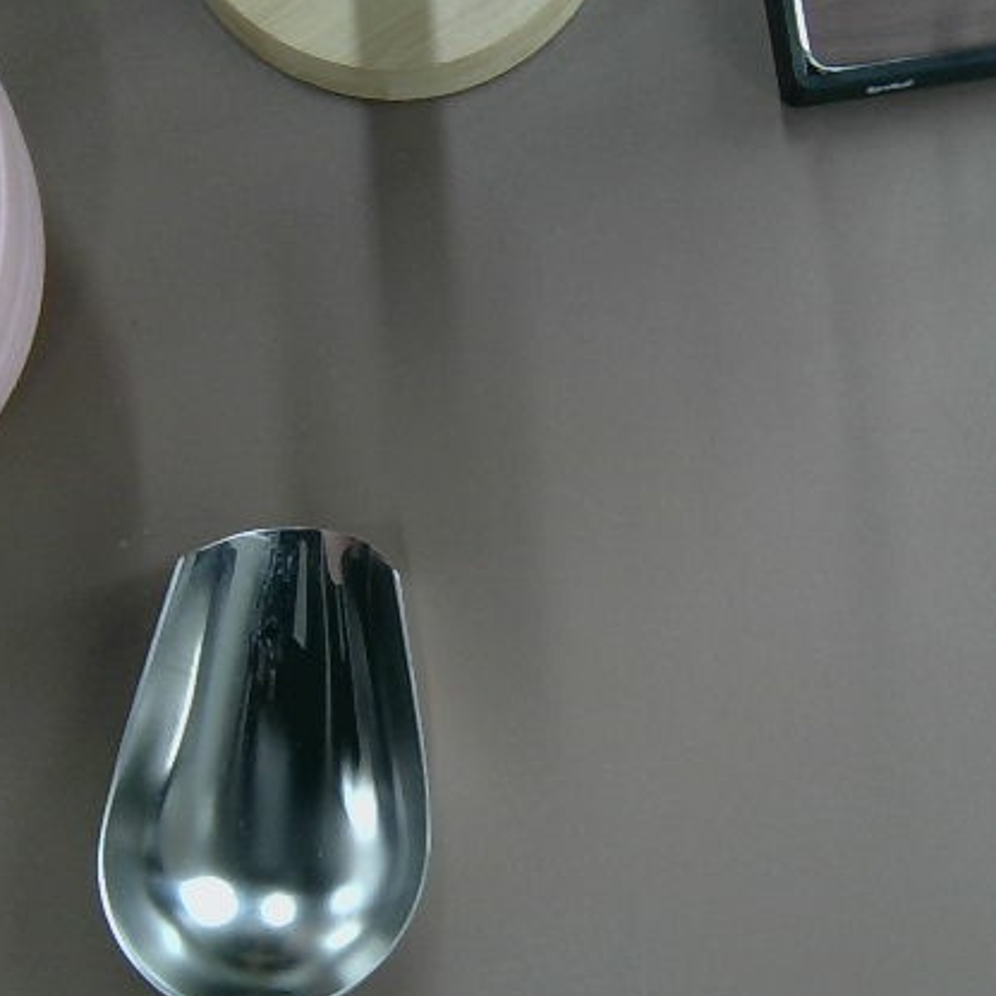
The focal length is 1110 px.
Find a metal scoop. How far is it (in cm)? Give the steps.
Location: (264, 822)
Endpoints: (108, 798), (423, 871)
Apparent size = sqrt((423 - 108)**2 + (871 - 798)**2) = 323 px
Actual size ~ 9.8 cm
Depth = focal length * actual size / apparent size = 1110 * 9.8 / 323 = 33.7 cm
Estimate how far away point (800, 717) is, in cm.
38.3
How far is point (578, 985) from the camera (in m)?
0.380
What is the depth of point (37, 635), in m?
0.372
